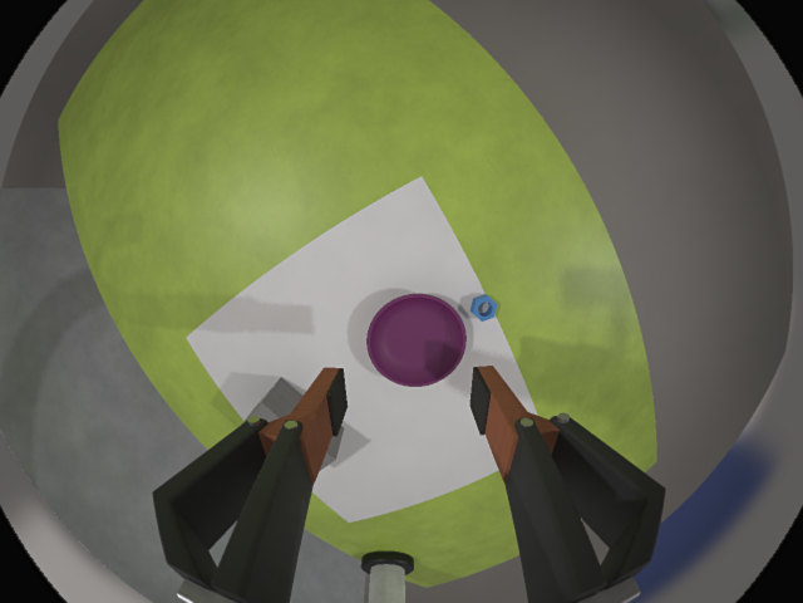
Is the nut located at (489, 308) right of the gripper or left of it?
right
how far do my fingers have to go to hit point (366, 478), each way
I need it in inches.
1.8 left / 7.3 down / 4.1 forward
Determine if point (240, 415) is positioned left of the end effector. Yes or no?
yes
The gripper should point straight at point (340, 466). How far must it move in each in-plane direction? I need it in inches.
2.9 left / 6.6 down
Q: how far are the fingertips from the bowl located at (417, 339)? I need it in inches. Digits only.
3.9
